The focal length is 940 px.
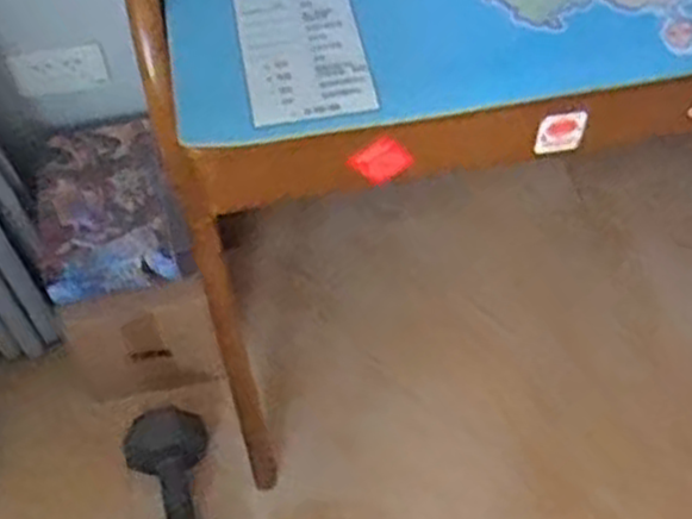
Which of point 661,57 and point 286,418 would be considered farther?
point 286,418

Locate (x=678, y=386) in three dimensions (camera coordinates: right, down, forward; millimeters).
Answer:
(514, 196, 1446)

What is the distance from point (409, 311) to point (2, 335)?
2.025 ft

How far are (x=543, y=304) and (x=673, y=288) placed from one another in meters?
0.215

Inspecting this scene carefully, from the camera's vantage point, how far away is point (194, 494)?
4.394 feet

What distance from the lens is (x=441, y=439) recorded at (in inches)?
52.52

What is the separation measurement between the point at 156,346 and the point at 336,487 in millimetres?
337

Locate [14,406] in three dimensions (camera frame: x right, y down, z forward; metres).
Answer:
(-0.500, 0.222, 1.437)

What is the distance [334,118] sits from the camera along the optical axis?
73.0cm

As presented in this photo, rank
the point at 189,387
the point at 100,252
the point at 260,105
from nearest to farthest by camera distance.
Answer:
the point at 260,105 → the point at 100,252 → the point at 189,387

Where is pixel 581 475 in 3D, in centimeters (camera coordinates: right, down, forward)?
(34.8, 31.9, 138.4)

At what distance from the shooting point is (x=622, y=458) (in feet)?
4.553

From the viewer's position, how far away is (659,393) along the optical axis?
143.9 centimetres

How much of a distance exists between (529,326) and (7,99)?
2.748 ft

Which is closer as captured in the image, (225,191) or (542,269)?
(225,191)

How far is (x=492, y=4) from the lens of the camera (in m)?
0.796

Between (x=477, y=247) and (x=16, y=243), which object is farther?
(x=477, y=247)

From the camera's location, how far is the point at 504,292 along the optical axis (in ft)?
4.895

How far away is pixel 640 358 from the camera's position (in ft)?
4.796

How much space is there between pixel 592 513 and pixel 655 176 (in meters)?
0.609

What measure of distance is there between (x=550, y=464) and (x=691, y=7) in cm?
80.5

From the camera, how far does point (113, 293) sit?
1287 mm

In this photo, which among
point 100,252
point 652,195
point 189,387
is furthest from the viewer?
point 652,195
